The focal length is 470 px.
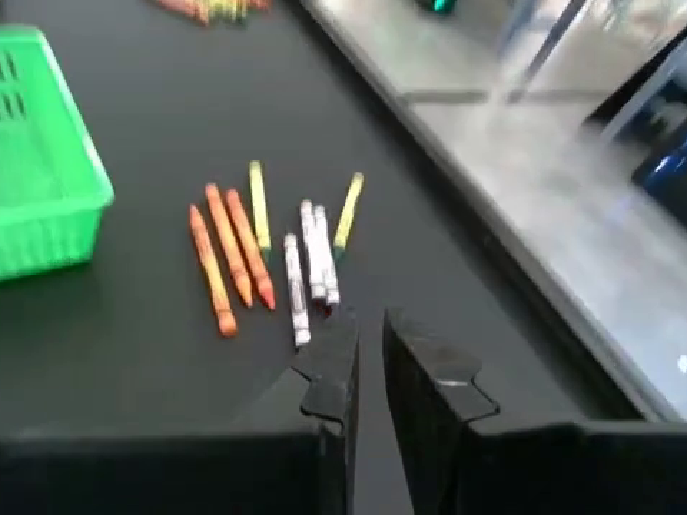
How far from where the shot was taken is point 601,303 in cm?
176.8

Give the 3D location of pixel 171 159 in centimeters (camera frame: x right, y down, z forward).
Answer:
(-12.3, -7.0, 32.4)

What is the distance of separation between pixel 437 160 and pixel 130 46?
11.25 inches

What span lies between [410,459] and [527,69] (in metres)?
3.445

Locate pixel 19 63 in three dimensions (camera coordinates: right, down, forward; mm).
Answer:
(-202, -121, 276)

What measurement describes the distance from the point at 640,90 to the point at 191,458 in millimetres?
3166

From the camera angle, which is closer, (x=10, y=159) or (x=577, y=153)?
(x=10, y=159)

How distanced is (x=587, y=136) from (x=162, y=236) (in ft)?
9.640

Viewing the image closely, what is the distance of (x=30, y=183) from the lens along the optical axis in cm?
27.0

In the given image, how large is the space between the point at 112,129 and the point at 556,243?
1.901 meters

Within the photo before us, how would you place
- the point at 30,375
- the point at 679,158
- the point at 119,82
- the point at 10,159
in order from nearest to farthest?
the point at 30,375
the point at 10,159
the point at 119,82
the point at 679,158

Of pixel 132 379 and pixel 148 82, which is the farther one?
pixel 148 82

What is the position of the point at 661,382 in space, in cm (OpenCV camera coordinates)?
(106.0, 41.8, 159.7)

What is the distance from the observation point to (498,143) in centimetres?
231.8

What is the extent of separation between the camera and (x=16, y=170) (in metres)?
0.272

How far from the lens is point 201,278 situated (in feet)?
0.889

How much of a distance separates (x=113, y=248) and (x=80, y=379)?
8.2 centimetres

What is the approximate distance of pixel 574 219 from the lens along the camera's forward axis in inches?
82.48

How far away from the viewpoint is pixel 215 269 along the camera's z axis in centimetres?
26.8

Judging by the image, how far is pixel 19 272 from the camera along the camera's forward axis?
0.756 feet

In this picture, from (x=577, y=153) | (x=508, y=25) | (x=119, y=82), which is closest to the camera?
(x=119, y=82)

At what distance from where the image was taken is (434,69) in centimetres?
262.7
